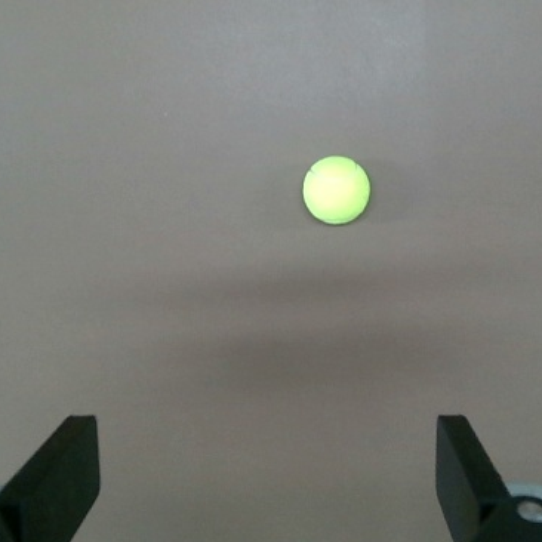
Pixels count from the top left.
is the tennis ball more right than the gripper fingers Yes
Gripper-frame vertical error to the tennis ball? Up: 2.0 inches
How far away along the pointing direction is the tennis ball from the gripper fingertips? Roughly 15.5 inches
